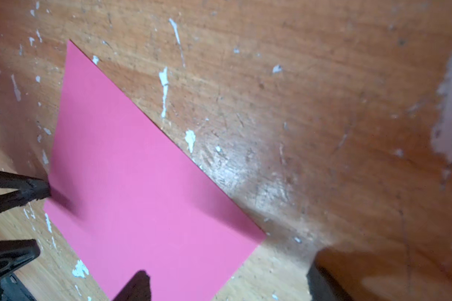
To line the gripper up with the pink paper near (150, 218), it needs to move 5 centimeters to the left.
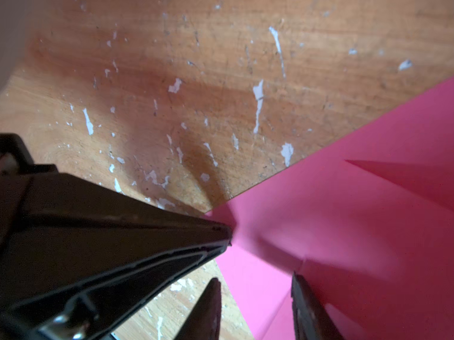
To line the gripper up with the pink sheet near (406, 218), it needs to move 5 centimeters to the right.
